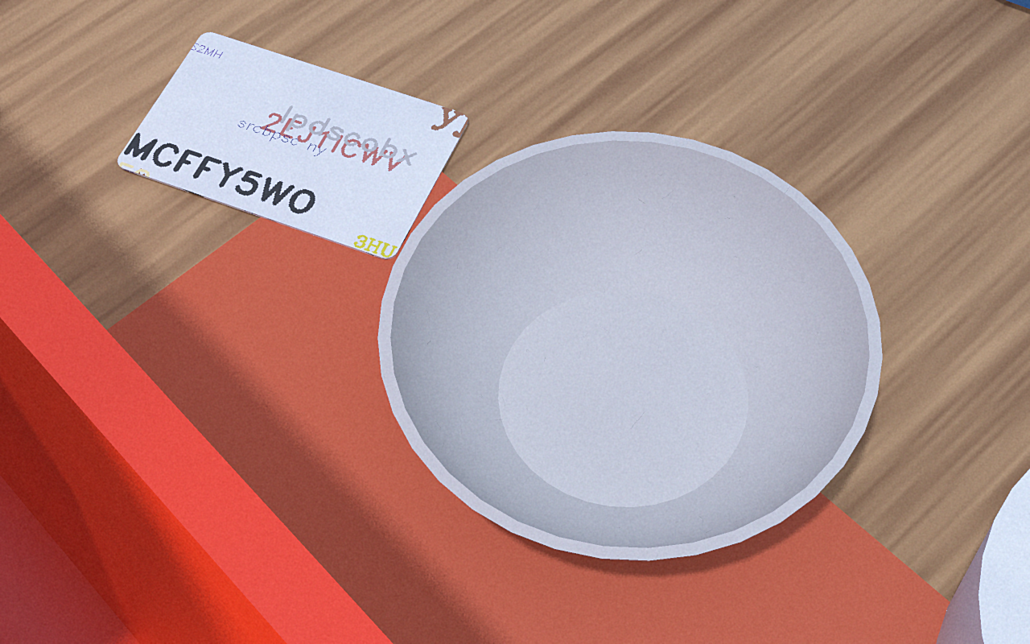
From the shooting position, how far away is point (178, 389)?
1.440 ft

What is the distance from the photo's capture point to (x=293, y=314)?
17.74 inches

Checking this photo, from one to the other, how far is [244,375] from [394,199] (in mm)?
67

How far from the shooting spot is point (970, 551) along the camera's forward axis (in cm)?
41.5

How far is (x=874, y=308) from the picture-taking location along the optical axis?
0.408 metres

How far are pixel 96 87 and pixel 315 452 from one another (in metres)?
0.141

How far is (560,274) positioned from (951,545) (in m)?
0.120

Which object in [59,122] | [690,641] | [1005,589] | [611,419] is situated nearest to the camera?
[1005,589]

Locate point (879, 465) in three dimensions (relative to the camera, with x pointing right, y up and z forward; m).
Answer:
(0.092, -0.036, 0.428)

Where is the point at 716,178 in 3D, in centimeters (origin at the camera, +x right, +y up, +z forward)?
(5.2, 3.7, 43.6)

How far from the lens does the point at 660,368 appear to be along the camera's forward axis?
436 millimetres

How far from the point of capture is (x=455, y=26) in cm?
50.7

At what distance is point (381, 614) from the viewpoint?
0.405 meters

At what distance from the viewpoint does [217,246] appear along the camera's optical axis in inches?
18.29

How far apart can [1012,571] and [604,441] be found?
0.356 feet

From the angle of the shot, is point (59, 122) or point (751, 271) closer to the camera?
point (751, 271)

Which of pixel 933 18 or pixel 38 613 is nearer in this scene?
pixel 38 613

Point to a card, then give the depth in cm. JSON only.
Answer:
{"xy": [295, 144], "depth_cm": 48.0}
